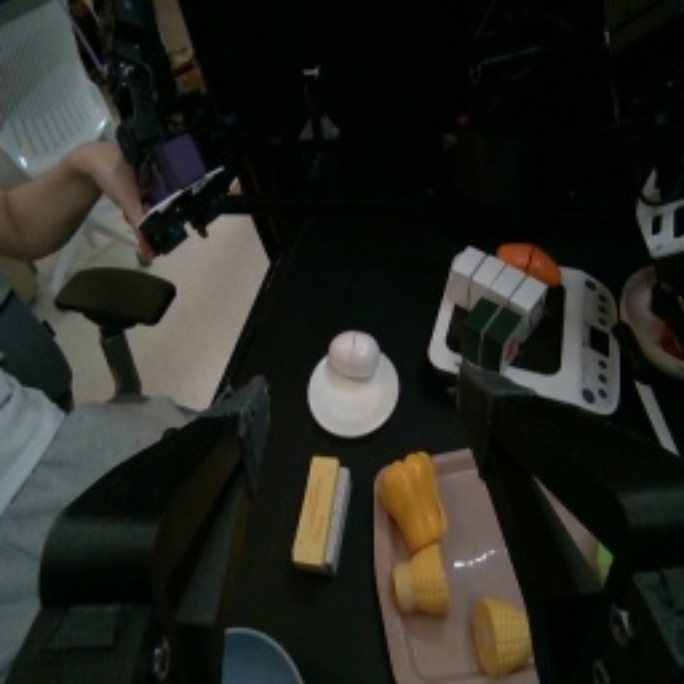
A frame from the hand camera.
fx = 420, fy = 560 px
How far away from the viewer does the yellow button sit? not in view
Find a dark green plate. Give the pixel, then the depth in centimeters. not in this picture
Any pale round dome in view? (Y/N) Y
